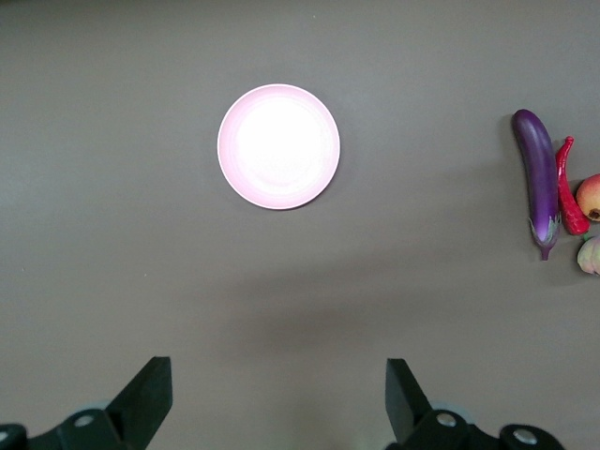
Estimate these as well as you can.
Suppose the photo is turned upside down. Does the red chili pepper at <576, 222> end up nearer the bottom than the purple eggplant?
no
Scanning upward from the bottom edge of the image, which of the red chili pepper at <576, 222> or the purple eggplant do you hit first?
the red chili pepper
